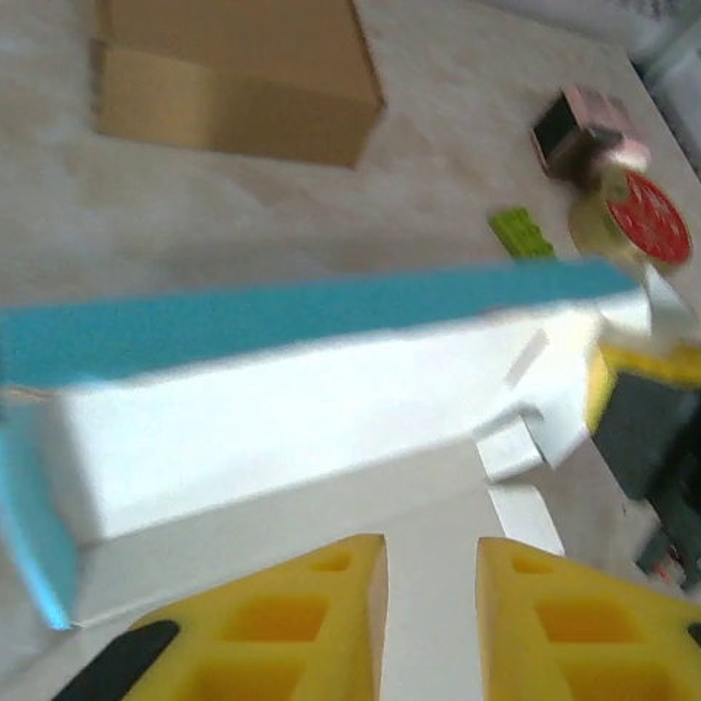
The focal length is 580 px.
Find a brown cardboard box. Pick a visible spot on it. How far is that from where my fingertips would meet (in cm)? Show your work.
Where the fingertips would meet: at (431, 565), depth ≈ 9.4 cm
Brown cardboard box: at (234, 76), depth ≈ 29.3 cm
Forward = object depth − fingertip depth = 29.3 − 9.4 = 19.9 cm
Right of the fingertips ≈ -10.0 cm
Down from the fingertips ≈ -17.8 cm
Straight-line distance = √(forward² + right² + down²) = √(19.9² + (-10.0)² + (-17.8)²) = 28.5 cm
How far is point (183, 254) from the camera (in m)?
0.289
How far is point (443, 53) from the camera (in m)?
0.490
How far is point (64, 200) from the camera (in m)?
0.272
